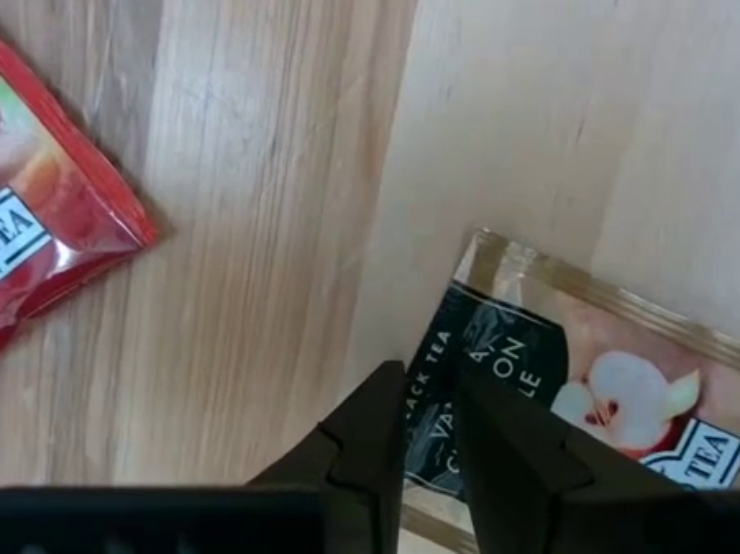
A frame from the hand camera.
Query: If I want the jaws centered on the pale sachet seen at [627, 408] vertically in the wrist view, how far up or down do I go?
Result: 0.2 centimetres down
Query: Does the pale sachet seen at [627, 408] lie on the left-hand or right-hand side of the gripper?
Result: Right
